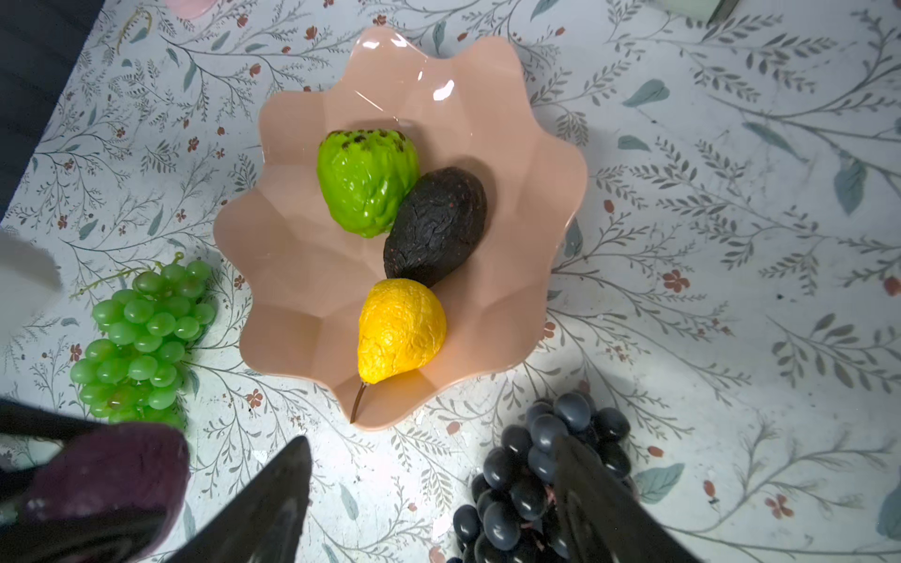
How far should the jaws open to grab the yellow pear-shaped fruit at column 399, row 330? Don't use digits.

Five centimetres

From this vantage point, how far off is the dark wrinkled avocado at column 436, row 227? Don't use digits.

Twenty centimetres

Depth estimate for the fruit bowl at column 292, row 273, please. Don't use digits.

Twenty-five centimetres

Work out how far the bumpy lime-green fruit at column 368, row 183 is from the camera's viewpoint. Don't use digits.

Twenty-one centimetres

